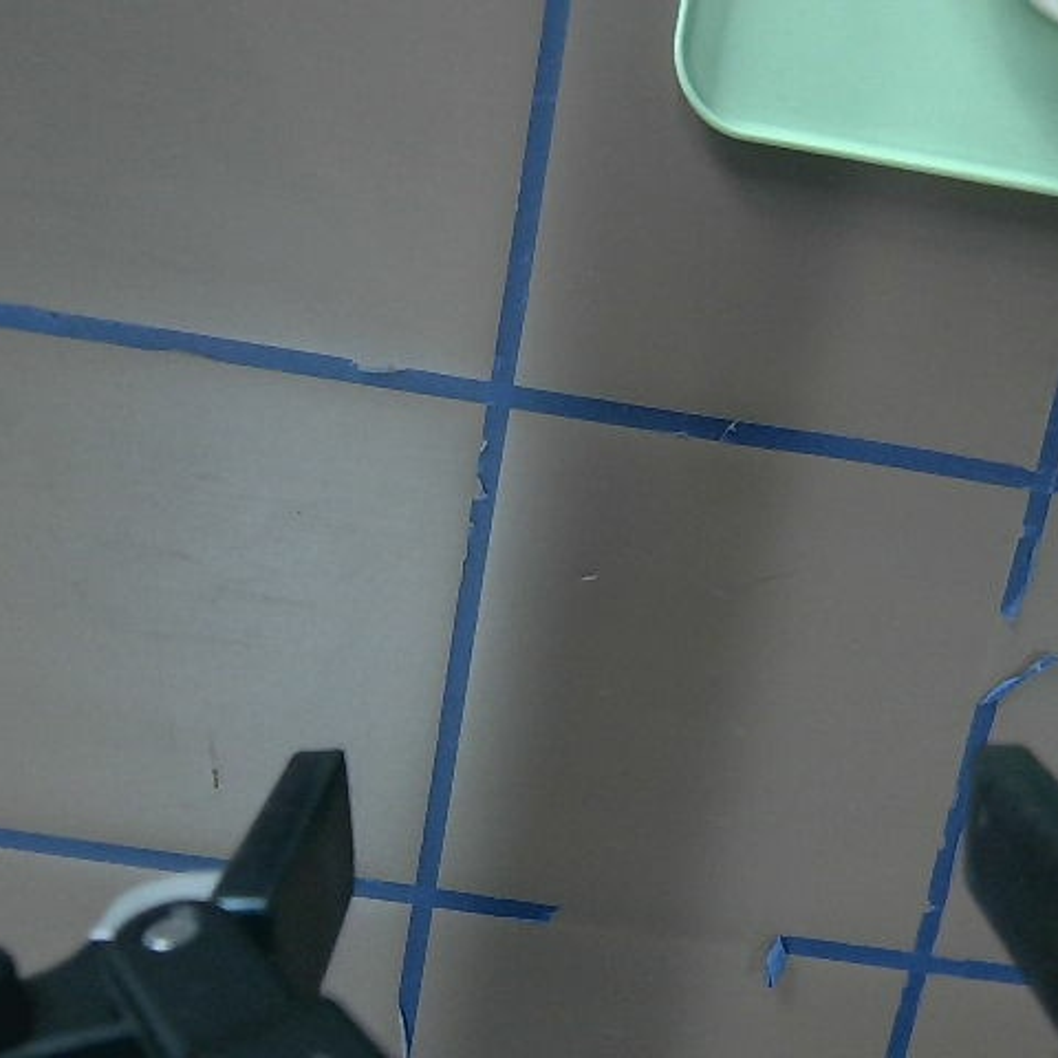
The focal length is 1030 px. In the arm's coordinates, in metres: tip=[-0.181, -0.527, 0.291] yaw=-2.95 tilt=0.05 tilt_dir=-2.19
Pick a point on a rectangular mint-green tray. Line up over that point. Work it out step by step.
Rectangular mint-green tray: pixel (973, 89)
Going straight down, the gripper lands at: (600, 502)
Error right in the picture ≈ 0.151 m
Error up in the picture ≈ 0.164 m
Picture right, in the arm's axes = (cos(yaw), sin(yaw)) = (cos(-2.95), sin(-2.95)) = (-0.982, -0.190)
Picture up, in the arm's axes = (-sin(yaw), cos(yaw)) = (0.190, -0.982)
Move = error right × picture right + error up × picture up = 0.151 × (-0.982, -0.190) + 0.164 × (0.190, -0.982) = (-0.117, -0.190) m
Goal = tip + move = (-0.181, -0.527) + (-0.117, -0.190) = (-0.298, -0.717) m
Length of the move = √((-0.117)² + (-0.190)²) = 0.223 m
Already lined up (within 0.02 m)? 0.223 ≥ 0.02, so no
